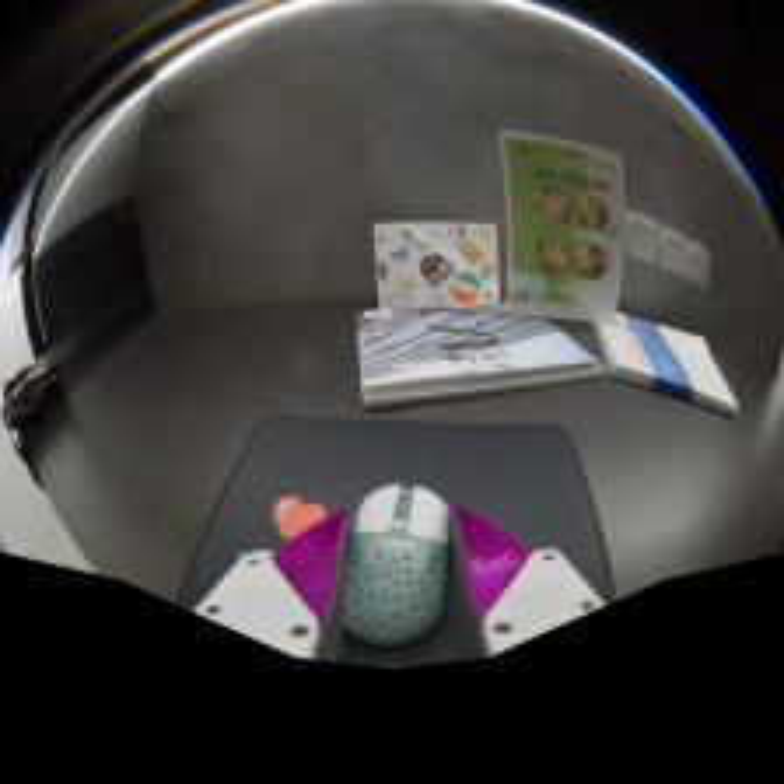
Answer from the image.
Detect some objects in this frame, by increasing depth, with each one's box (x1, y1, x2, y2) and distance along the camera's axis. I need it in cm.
black mouse pad: [178, 420, 612, 665]; 21.7 cm
white book: [357, 304, 606, 410]; 36.1 cm

